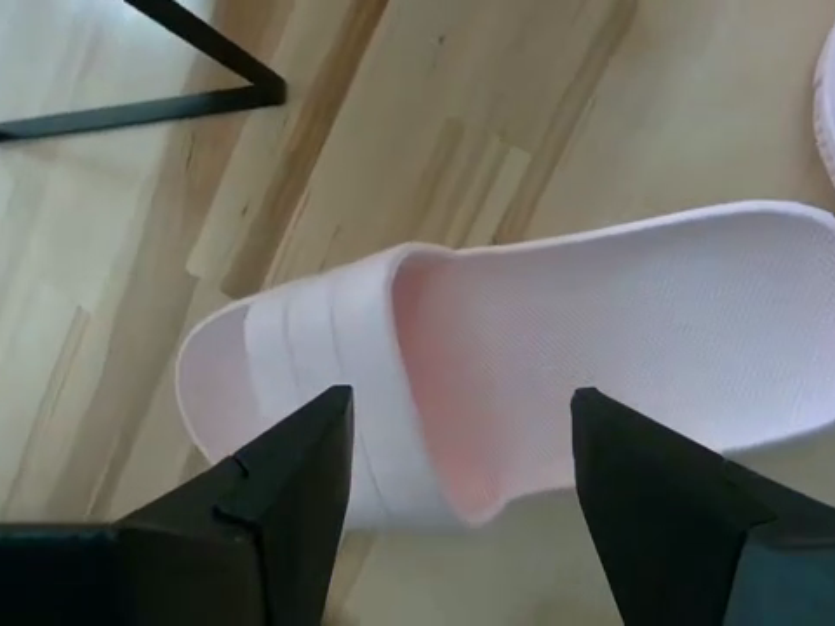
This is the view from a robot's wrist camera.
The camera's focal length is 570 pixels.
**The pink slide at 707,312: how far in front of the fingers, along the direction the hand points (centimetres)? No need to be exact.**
That'd be 8 cm.

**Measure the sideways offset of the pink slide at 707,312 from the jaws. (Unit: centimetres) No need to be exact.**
Roughly 8 cm to the right for the pink slide at 707,312.

